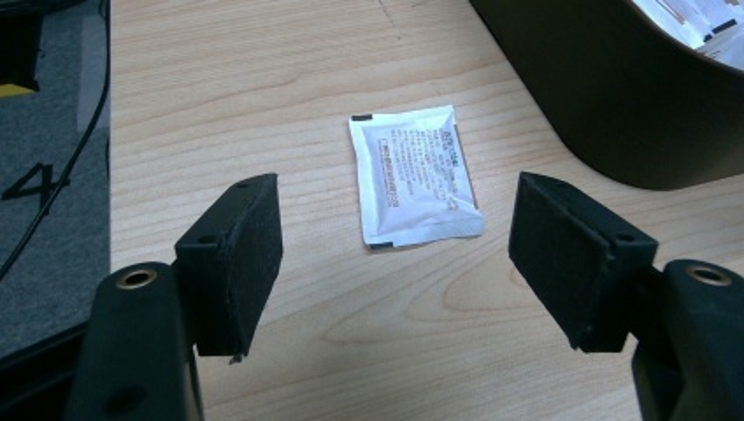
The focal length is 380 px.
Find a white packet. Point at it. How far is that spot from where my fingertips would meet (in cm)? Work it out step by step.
Where the fingertips would meet: pixel (406, 217), depth ≈ 11.2 cm
White packet: pixel (413, 176), depth ≈ 16.7 cm
Forward = object depth − fingertip depth = 16.7 − 11.2 = 5.5 cm
Right of the fingertips ≈ 0.8 cm
Down from the fingertips ≈ -1.7 cm
Straight-line distance = √(forward² + right² + down²) = √(5.5² + 0.8² + (-1.7)²) = 5.8 cm
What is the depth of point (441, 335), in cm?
13.8
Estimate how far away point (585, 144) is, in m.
0.174
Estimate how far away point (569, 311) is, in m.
0.084
